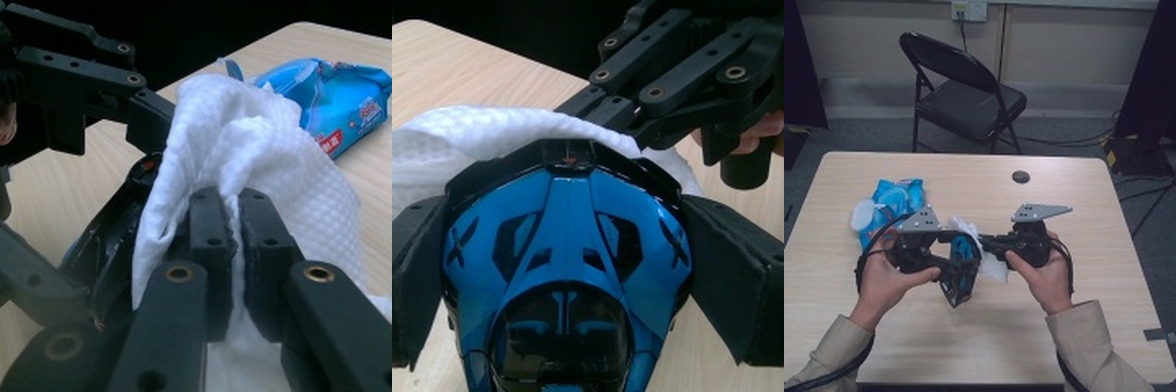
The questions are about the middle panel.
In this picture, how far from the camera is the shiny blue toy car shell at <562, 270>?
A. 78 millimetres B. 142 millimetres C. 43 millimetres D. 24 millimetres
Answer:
A. 78 millimetres
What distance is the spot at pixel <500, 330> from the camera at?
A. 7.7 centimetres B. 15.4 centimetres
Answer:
A. 7.7 centimetres
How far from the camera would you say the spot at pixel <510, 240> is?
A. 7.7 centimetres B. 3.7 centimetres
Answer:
A. 7.7 centimetres
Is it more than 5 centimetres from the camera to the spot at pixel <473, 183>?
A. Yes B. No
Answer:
A. Yes
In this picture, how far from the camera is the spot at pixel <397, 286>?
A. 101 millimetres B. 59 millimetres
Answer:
B. 59 millimetres
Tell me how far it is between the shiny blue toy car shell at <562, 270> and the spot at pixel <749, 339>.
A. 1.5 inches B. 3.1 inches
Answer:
A. 1.5 inches
